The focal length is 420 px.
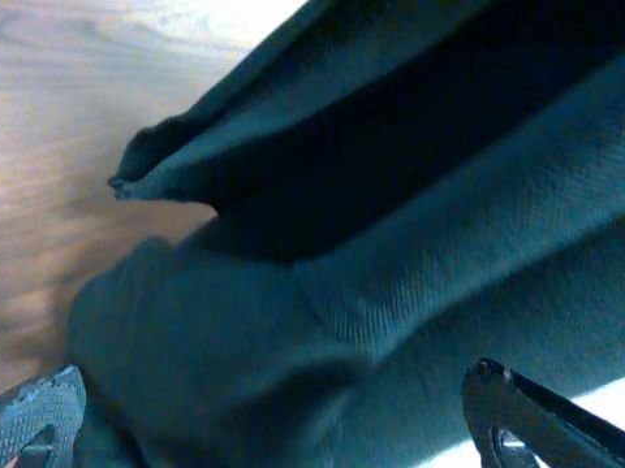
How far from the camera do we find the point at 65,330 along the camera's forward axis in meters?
0.243

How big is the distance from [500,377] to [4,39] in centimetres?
44.3

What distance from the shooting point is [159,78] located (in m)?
0.445

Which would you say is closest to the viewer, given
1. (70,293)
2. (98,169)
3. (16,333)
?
(16,333)

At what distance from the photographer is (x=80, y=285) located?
265mm

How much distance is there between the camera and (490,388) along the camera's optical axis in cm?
8.8

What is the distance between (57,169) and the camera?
0.304 m

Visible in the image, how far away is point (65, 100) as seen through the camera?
0.346m

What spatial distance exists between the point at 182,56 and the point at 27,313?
372 millimetres

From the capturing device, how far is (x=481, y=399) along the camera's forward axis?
92 mm

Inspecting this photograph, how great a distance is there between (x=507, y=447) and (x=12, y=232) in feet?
0.958

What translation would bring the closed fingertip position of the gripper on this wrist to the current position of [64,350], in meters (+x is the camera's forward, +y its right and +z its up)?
(0.141, -0.137, -0.035)

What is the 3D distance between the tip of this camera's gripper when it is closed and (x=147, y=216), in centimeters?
27.3

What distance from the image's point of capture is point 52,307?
247 mm

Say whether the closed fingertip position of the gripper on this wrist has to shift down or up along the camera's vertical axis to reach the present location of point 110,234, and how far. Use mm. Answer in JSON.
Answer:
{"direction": "up", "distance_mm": 33}

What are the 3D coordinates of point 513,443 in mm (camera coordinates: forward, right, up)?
(86, 39, -41)

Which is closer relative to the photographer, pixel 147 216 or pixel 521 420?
pixel 521 420

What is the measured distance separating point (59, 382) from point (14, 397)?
0.012 m

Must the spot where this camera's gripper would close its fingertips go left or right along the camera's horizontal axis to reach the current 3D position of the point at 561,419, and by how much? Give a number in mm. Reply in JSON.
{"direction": "right", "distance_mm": 48}

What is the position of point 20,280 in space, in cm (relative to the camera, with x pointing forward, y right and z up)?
(24.4, -18.0, -2.8)

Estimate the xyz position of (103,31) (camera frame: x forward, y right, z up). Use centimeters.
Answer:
(43.3, -22.4, 21.7)

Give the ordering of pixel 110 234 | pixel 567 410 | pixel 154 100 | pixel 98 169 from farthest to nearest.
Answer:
pixel 154 100
pixel 98 169
pixel 110 234
pixel 567 410

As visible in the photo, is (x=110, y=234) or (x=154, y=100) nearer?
(x=110, y=234)

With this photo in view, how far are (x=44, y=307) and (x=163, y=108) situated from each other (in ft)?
0.813

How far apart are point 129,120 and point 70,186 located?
0.348ft

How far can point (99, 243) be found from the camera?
0.958 ft

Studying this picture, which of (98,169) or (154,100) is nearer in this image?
(98,169)
